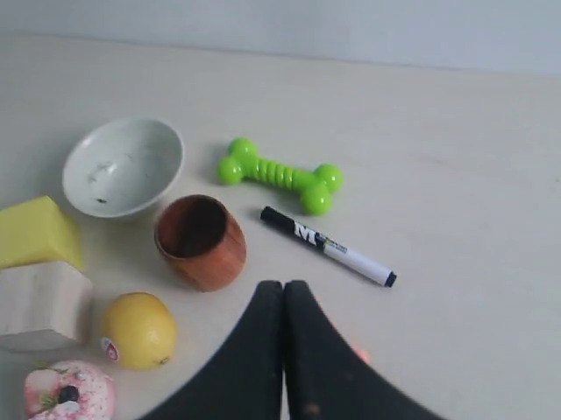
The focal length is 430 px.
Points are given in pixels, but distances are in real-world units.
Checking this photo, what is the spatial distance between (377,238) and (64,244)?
12.24 inches

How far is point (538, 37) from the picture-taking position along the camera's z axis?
1.526ft

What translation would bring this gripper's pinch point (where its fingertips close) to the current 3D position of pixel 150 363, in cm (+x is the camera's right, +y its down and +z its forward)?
(-10.8, 10.7, 24.1)

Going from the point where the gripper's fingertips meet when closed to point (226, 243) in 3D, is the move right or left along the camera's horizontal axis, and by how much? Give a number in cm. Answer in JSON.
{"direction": "left", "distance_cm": 4.6}

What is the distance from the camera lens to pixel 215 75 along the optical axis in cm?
58.0

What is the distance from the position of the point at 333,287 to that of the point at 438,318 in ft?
0.309

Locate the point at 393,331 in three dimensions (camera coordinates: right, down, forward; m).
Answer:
(0.099, 0.120, 0.378)

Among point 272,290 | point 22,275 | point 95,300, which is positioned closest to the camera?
point 272,290

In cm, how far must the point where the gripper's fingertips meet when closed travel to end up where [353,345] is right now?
28.1

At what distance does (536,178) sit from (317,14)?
11.78 inches

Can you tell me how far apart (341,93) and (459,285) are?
266 millimetres

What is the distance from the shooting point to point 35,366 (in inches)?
15.76

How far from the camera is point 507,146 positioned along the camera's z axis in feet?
1.518

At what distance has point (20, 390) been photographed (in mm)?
390

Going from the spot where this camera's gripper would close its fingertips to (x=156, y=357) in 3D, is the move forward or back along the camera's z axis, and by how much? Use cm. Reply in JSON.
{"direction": "forward", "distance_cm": 24.0}

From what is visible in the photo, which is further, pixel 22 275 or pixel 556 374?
pixel 22 275

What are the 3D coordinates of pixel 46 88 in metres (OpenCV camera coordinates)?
(-0.326, -0.147, 0.610)

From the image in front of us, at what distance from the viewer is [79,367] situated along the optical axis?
1.189 feet

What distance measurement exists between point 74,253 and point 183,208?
5.63 inches

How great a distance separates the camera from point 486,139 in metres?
0.471

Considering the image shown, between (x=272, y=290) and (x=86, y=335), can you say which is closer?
(x=272, y=290)

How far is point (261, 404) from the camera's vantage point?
6.3 centimetres

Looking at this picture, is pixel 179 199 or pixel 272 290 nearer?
pixel 272 290

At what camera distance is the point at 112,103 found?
578 millimetres

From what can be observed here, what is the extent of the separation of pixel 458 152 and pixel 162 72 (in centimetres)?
39.5

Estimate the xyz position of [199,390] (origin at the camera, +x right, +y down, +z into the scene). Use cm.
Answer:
(-1.2, 3.1, 6.7)

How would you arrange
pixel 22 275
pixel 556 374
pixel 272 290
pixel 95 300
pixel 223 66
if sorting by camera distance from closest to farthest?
1. pixel 272 290
2. pixel 556 374
3. pixel 22 275
4. pixel 95 300
5. pixel 223 66
